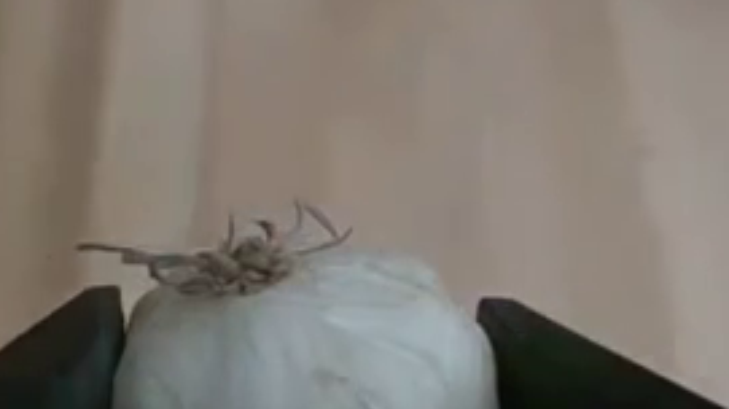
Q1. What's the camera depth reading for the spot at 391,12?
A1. 16 inches

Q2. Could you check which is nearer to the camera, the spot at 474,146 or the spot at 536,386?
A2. the spot at 536,386

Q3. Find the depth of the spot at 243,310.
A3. 4 inches

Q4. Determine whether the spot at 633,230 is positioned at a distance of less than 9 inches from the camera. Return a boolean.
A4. false

